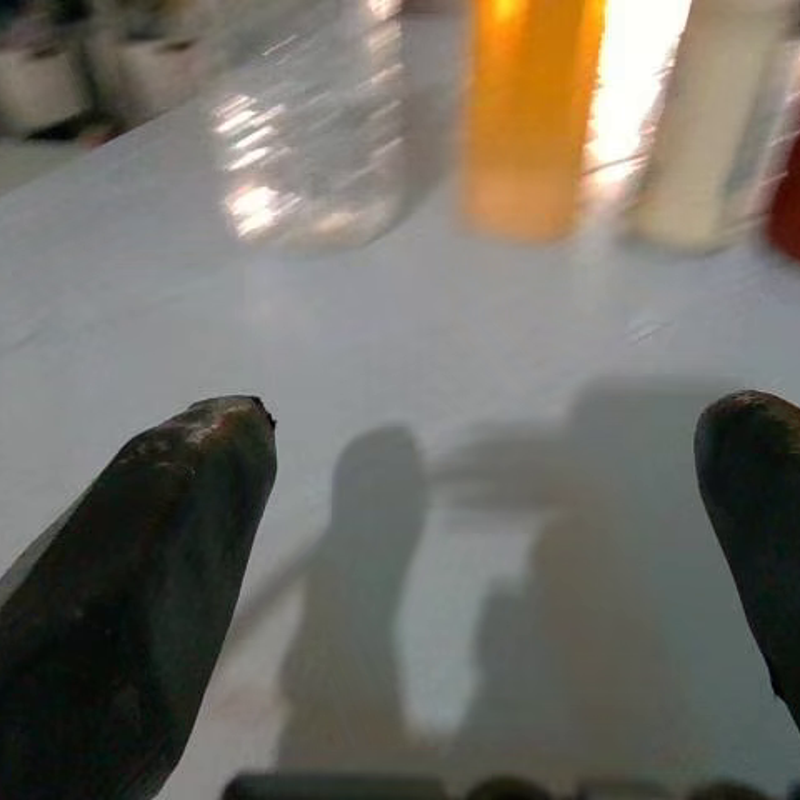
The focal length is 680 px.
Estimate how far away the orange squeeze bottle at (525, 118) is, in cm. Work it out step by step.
Real span ≈ 4.3 cm
Endpoints: (464, 115), (592, 122)
Span in pixels = √((592 - 464)² + (122 - 115)²) = 128 px
Depth = focal length · real span / span in pixels = 680 · 4.3 / 128 = 22.8 cm
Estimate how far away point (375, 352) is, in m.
0.201
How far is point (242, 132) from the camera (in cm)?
20.6
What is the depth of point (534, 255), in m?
0.250
